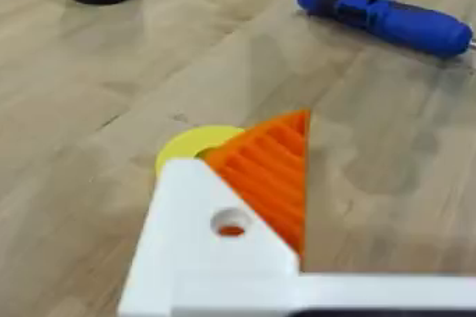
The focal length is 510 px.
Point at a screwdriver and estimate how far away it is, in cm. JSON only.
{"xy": [415, 28], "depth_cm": 54.7}
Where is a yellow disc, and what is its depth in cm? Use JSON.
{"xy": [205, 136], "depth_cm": 39.4}
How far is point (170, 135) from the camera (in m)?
0.415
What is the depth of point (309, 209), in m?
0.367
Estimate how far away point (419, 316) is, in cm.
9.4
